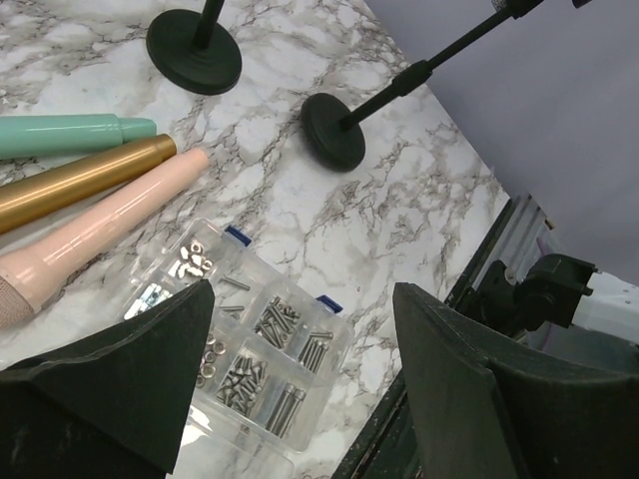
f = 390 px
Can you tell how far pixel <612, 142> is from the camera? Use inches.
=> About 24.9 inches from the camera.
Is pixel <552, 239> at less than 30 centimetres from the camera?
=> no
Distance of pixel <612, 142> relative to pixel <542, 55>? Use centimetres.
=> ~18.3 centimetres
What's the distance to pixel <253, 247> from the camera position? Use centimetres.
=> About 42.4 centimetres from the camera.
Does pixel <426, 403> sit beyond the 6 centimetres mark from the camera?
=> yes
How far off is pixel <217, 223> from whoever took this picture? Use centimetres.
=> Pixel <217, 223> sits about 41.2 centimetres away.
